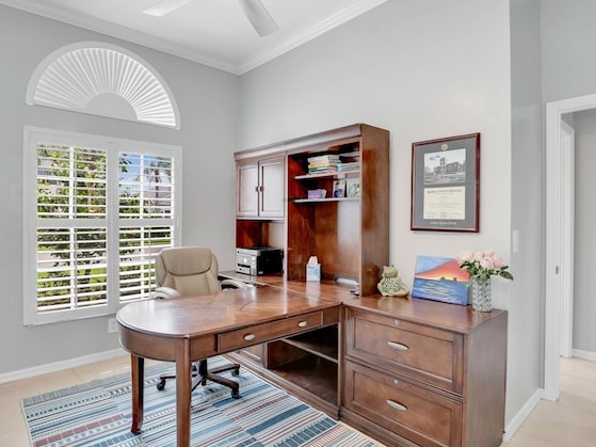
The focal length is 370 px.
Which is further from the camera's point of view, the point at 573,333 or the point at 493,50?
the point at 573,333

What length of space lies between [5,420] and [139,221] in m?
1.80

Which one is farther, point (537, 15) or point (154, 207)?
point (154, 207)

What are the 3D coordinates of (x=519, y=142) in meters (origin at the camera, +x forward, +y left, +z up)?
(2.36, -1.42, 0.52)

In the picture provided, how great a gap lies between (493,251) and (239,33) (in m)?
2.94

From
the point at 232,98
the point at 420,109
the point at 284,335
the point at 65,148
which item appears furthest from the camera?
the point at 232,98

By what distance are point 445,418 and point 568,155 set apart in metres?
2.86

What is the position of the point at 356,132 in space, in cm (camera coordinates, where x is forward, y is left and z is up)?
(258, -41, 63)

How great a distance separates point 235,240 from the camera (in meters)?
3.98

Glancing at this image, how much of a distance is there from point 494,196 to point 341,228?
1254 mm

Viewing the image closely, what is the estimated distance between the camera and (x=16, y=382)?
3021 mm

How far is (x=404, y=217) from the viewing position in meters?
2.74

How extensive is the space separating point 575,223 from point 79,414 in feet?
14.6

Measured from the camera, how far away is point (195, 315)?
2.14 metres

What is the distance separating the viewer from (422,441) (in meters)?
2.06

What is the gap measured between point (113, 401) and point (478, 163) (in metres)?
3.02

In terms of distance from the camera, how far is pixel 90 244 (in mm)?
3335

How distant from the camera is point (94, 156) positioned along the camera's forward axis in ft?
11.1

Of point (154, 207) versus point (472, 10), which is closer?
point (472, 10)

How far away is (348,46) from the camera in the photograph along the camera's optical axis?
3168 millimetres

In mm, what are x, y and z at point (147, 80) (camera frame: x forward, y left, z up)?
(3742, 1520, 1446)

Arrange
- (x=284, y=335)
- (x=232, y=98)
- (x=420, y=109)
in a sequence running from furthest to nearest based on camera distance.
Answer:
(x=232, y=98) > (x=420, y=109) > (x=284, y=335)

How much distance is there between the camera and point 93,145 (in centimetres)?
336
